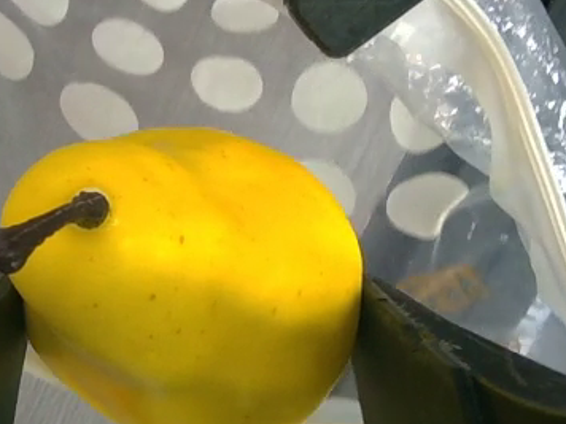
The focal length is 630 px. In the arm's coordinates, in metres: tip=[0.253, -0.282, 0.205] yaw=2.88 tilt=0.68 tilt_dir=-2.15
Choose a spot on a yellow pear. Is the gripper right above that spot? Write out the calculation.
Yellow pear: at (182, 262)
Going straight down, the gripper lands at: (192, 279)
Offset right in the picture: about -0.011 m
Offset up in the picture: about 0.017 m
Picture right, in the arm's axes = (cos(yaw), sin(yaw)) = (cos(2.88), sin(2.88)) = (-0.966, 0.259)
Picture up, in the arm's axes = (-sin(yaw), cos(yaw)) = (-0.259, -0.966)
Move = offset right * picture right + offset up * picture up = -0.011 * (-0.966, 0.259) + 0.017 * (-0.259, -0.966) = (0.006, -0.019) m
New position = tip + move = (0.253, -0.282) + (0.006, -0.019) = (0.259, -0.301) m
Length of the move = sqrt(0.006^2 + (-0.019)^2) = 0.01992 m
Lined up (within 0.02 m)? 0.01992 < 0.02, so yes
